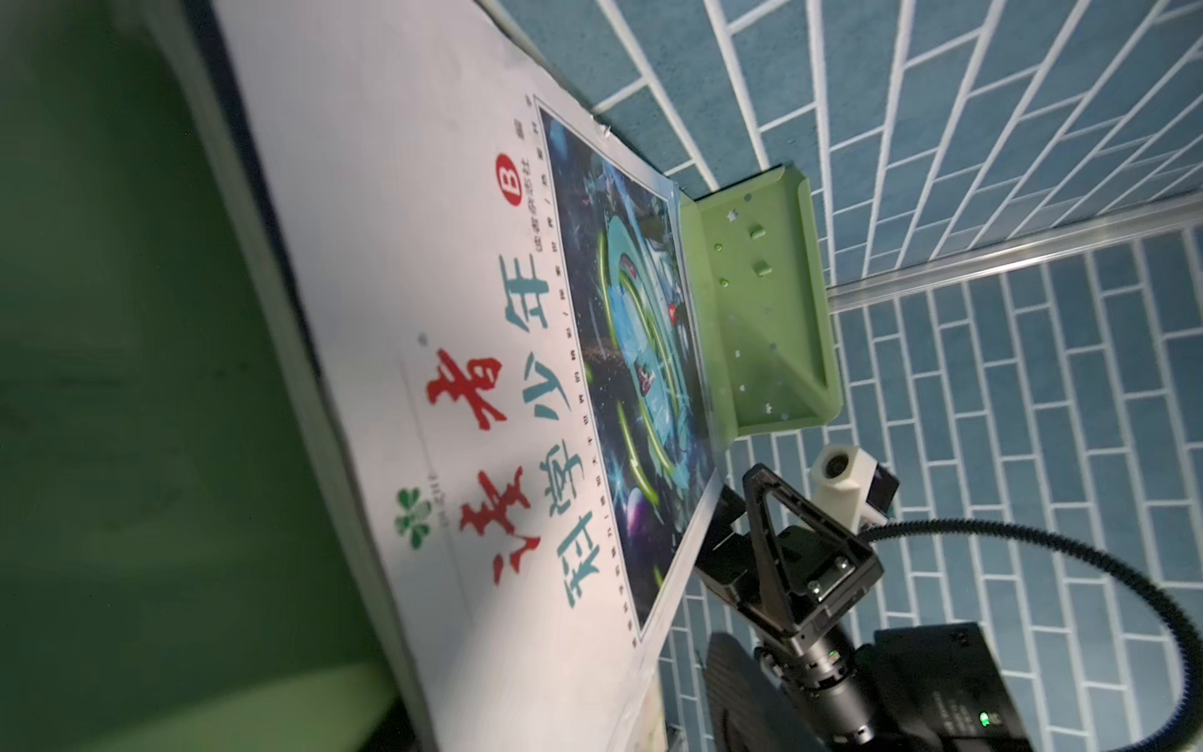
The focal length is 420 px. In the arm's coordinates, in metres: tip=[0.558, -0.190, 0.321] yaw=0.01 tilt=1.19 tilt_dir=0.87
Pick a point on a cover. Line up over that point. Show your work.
Cover: pixel (455, 324)
Spot straight below the gripper: (533, 635)
Error right in the picture ≈ -0.033 m
Error up in the picture ≈ 0.064 m
Picture right, in the arm's axes = (cos(yaw), sin(yaw)) = (cos(0.01), sin(0.01)) = (1.000, 0.010)
Picture up, in the arm's axes = (-sin(yaw), cos(yaw)) = (-0.010, 1.000)
Move = error right * picture right + error up * picture up = -0.033 * (1.000, 0.010) + 0.064 * (-0.010, 1.000) = (-0.034, 0.064) m
Goal = tip + move = (0.558, -0.190) + (-0.034, 0.064) = (0.524, -0.126) m
Distance to move = sqrt((-0.034)^2 + 0.064^2) = 0.072 m
Lined up to begin with (within 0.02 m)? 0.072 >= 0.02, so no
